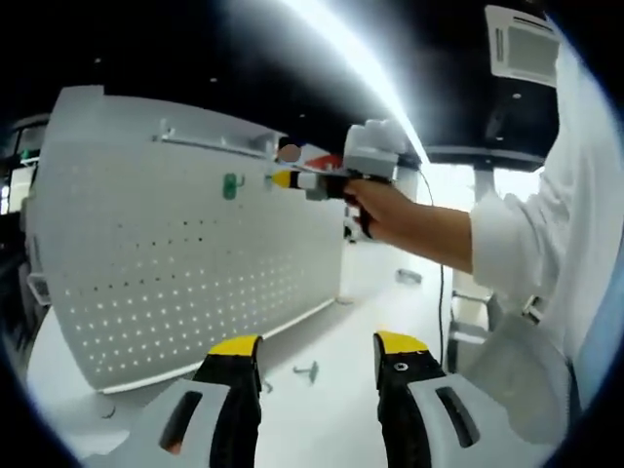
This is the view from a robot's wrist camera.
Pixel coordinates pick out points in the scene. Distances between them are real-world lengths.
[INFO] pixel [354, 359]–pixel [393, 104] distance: 3139 millimetres
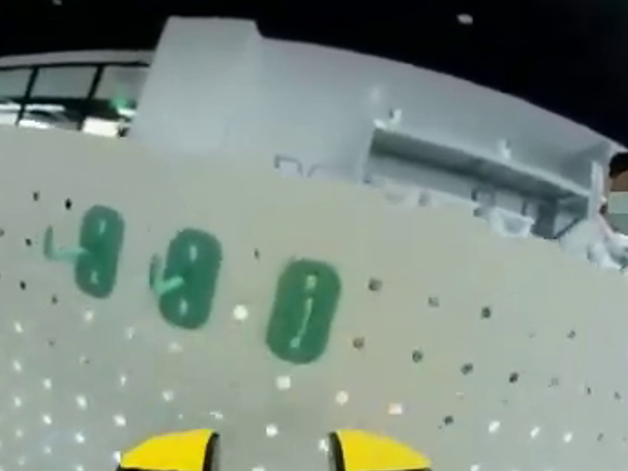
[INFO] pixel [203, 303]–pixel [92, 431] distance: 105 millimetres
